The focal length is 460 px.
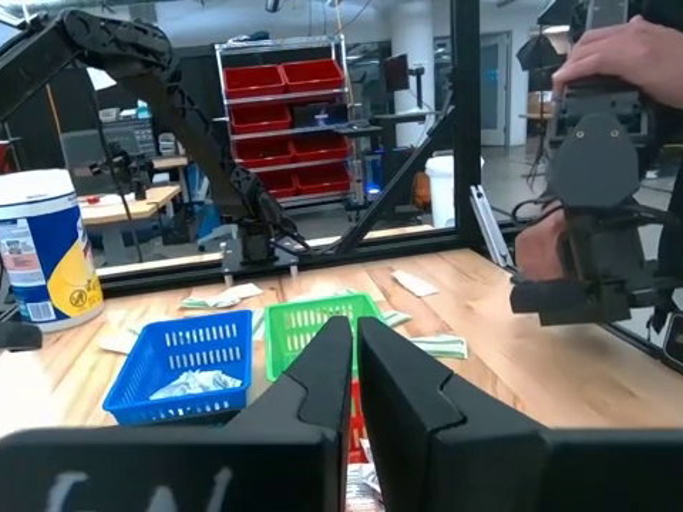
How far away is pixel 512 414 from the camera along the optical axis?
0.064 meters

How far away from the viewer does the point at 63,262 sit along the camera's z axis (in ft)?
1.914

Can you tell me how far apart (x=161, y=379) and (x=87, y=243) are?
28.3 cm

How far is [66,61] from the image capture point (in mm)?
443

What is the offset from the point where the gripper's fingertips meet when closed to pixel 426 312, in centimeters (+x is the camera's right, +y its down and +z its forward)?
(10.0, 5.0, 46.8)

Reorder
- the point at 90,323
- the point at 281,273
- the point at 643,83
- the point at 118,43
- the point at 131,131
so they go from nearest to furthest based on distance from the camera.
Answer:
the point at 643,83 → the point at 118,43 → the point at 90,323 → the point at 281,273 → the point at 131,131

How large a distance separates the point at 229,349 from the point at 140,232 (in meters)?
1.790

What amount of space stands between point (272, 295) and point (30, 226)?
0.325m

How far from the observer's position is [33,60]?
41.5 centimetres

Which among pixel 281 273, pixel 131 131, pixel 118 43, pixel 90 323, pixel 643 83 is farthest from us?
pixel 131 131

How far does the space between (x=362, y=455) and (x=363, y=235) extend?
489 mm

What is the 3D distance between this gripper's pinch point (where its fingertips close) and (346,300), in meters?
0.375

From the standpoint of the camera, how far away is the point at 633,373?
429 mm

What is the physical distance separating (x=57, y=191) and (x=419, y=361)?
634 mm

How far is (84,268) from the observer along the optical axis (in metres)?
0.614

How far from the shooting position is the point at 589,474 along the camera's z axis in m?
0.037

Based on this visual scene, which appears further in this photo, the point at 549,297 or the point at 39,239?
the point at 39,239

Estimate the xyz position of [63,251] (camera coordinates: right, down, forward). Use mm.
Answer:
(-366, -7, 581)

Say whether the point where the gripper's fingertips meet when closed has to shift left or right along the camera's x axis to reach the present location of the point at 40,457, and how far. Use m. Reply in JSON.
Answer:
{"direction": "left", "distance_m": 0.027}

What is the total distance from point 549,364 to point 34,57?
571mm

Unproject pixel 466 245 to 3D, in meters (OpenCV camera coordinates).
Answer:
(0.210, -0.018, 0.798)

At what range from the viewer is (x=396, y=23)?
3.687 metres

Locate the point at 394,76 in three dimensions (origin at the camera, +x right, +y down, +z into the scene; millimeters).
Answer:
(409, -1403, 3630)

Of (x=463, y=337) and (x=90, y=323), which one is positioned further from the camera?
(x=90, y=323)

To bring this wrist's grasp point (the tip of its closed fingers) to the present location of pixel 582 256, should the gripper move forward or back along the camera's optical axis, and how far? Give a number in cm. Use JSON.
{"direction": "forward", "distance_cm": 27.7}

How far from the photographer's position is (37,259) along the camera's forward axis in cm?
56.2

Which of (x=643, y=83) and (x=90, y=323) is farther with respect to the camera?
(x=90, y=323)
